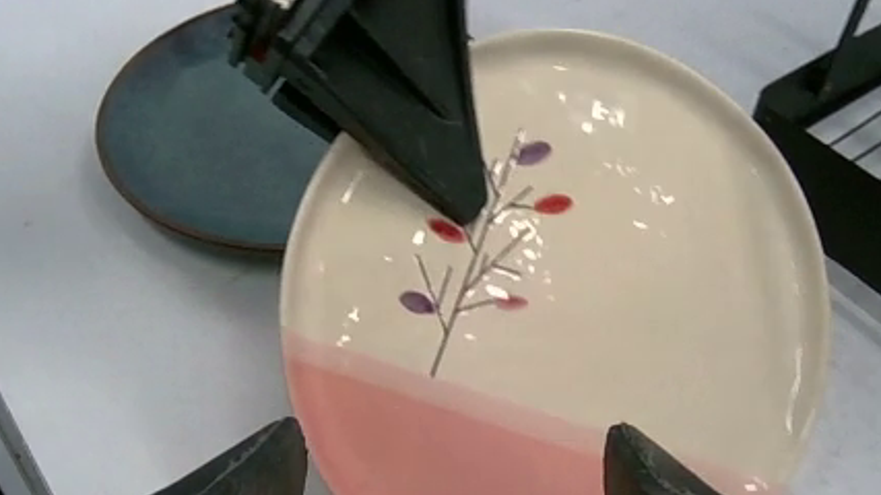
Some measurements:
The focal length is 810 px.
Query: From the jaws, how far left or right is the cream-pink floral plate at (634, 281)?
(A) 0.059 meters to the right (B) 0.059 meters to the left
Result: (A) 0.059 meters to the right
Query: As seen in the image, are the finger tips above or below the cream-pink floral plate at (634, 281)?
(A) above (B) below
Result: (B) below
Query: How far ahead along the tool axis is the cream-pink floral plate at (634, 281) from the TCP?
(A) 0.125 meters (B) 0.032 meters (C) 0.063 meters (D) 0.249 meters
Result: (A) 0.125 meters
